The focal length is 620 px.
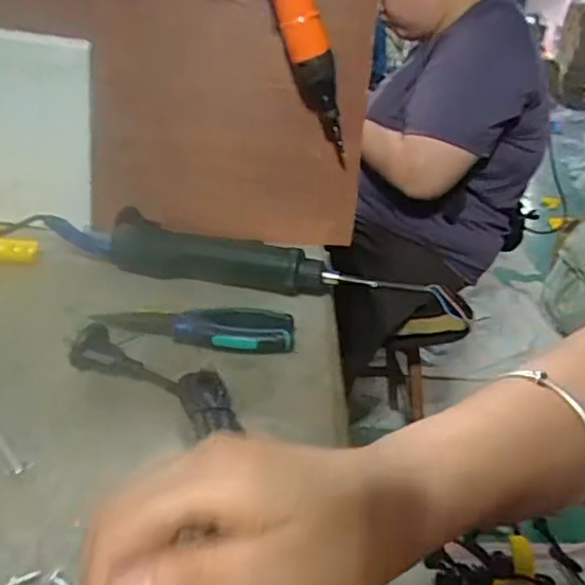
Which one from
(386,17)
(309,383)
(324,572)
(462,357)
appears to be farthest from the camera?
(462,357)

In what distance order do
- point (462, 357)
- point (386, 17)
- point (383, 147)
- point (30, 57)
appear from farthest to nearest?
point (462, 357) → point (386, 17) → point (383, 147) → point (30, 57)

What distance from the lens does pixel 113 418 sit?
395 mm

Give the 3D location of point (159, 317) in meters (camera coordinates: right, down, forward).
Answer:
(-0.105, 0.019, 0.492)

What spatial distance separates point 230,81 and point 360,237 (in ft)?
1.787

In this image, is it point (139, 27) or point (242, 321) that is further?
point (139, 27)

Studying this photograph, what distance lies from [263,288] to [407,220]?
624mm

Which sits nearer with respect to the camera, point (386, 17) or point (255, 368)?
point (255, 368)

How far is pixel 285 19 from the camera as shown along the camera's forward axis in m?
0.575

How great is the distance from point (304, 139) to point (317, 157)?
0.026 metres

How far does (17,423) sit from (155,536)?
222 millimetres

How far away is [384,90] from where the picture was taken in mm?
1213

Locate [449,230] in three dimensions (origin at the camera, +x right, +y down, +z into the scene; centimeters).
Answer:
(30.0, -11.8, 116.4)

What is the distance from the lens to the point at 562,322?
84.59 inches

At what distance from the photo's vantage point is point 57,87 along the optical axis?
61.6cm

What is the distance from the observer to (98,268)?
23.29 inches

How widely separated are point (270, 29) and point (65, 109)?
22.7 centimetres

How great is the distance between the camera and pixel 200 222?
701mm

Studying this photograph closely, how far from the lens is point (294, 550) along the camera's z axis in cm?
19.9

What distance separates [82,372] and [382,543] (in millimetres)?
284

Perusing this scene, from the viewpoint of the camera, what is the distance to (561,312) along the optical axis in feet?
7.010

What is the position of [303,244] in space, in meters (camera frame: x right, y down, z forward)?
(0.013, -0.057, 0.726)

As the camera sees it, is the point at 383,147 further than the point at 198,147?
Yes
